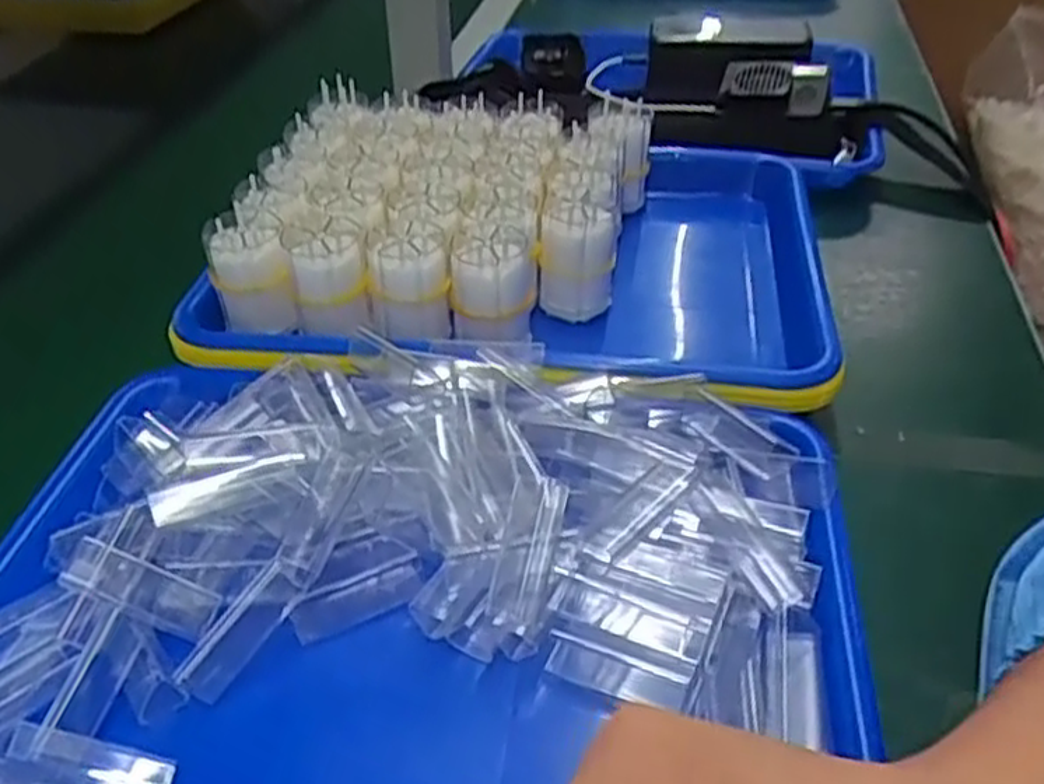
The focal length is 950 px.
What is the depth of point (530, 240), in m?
0.48
